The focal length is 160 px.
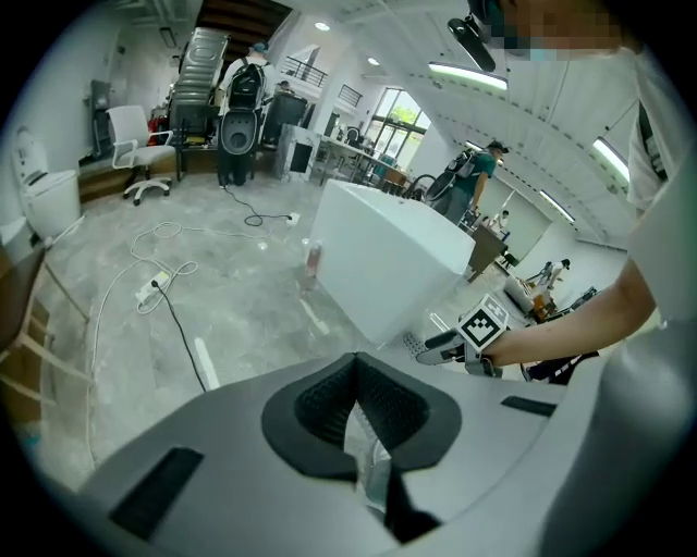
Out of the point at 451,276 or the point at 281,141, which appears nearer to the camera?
the point at 451,276

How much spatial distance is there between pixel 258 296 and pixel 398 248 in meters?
0.72

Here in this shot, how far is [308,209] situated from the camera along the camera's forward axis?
173.9 centimetres

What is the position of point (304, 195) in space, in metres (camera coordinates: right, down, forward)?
(-0.647, -1.089, 2.013)

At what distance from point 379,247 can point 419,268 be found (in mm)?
189

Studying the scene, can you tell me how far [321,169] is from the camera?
2735 mm

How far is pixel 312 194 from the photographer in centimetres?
214.3

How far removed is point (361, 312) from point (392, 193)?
0.93 m

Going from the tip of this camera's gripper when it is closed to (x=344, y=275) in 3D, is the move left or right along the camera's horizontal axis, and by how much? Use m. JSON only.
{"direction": "left", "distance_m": 0.051}

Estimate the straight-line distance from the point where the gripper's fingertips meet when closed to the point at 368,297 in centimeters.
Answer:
68.9

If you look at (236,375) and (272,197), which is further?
(272,197)

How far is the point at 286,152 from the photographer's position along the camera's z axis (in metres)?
1.86

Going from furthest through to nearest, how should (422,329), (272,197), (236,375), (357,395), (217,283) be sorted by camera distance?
(272,197) → (422,329) → (217,283) → (236,375) → (357,395)

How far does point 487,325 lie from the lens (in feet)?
0.80

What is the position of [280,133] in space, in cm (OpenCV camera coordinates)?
(-115.9, -230.0, 199.9)

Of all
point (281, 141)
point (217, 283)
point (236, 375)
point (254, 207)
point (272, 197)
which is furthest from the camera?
point (281, 141)

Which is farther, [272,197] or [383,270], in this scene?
[272,197]

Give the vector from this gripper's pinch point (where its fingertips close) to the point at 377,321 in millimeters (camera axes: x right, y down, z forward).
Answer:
(114, 172, 685)

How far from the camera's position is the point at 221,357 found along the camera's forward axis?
0.52 metres

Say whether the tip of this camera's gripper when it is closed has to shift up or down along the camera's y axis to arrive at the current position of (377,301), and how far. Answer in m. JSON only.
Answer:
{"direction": "down", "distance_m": 0.067}

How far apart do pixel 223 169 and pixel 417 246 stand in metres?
2.01

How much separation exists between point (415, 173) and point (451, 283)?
5.84 meters

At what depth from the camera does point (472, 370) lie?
26.2 cm

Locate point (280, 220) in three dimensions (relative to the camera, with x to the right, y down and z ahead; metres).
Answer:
(-0.650, -0.506, 1.360)

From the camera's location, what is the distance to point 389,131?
4679 millimetres

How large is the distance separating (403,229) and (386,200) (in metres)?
0.62

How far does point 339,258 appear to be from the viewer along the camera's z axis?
85.9 cm
